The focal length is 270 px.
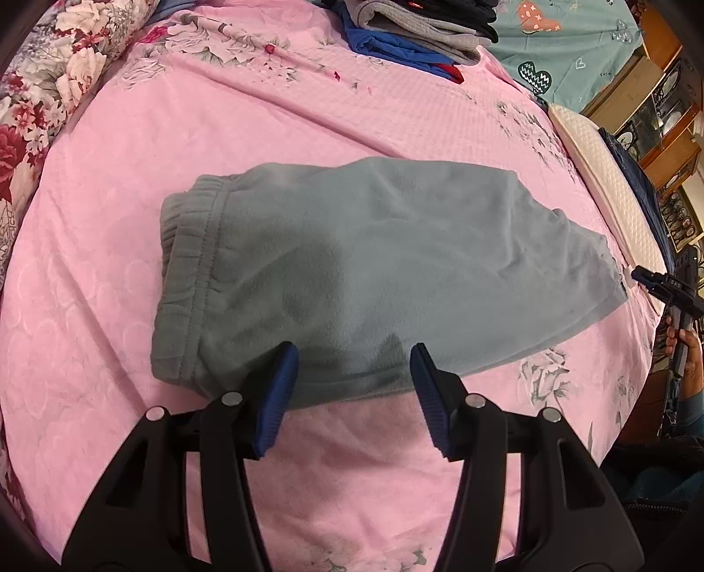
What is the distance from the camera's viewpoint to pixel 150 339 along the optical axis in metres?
0.11

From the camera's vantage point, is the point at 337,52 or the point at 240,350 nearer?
the point at 240,350

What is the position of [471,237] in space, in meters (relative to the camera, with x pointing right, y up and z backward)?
(0.090, 0.032, -0.188)

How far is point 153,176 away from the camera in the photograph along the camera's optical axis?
0.14m

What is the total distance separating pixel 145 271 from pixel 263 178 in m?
0.08

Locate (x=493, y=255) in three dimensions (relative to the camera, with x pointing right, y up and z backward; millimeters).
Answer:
(112, 19, -192)

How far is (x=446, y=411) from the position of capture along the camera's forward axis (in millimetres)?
73

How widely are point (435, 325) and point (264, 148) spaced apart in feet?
0.55

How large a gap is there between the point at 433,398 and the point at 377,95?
0.29 metres

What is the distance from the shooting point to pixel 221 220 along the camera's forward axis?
0.335ft

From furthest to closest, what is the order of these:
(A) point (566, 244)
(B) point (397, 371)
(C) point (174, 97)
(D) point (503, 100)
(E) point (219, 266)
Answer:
(D) point (503, 100), (A) point (566, 244), (C) point (174, 97), (B) point (397, 371), (E) point (219, 266)

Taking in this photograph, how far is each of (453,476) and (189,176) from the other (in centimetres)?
24.3

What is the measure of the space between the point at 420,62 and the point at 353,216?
35.4 cm

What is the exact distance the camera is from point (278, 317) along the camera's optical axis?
0.390 ft

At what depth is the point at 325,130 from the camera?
198 millimetres

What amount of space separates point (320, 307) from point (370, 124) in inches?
7.23

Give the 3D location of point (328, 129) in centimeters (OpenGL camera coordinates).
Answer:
(-1.9, 12.4, -19.9)

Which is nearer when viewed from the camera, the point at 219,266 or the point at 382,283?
the point at 219,266

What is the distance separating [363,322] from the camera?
137mm

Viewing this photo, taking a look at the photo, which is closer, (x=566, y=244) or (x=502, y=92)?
(x=566, y=244)

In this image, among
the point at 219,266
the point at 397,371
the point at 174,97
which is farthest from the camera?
the point at 174,97

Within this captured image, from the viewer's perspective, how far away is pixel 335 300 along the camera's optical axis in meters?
0.13

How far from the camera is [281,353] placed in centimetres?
10.4
